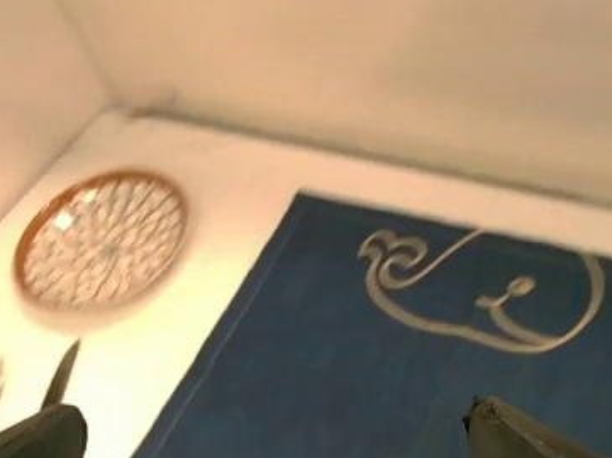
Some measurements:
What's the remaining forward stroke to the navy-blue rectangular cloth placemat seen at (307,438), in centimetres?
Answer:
21.5
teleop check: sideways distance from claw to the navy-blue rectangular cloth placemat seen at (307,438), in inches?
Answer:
right by 0.6
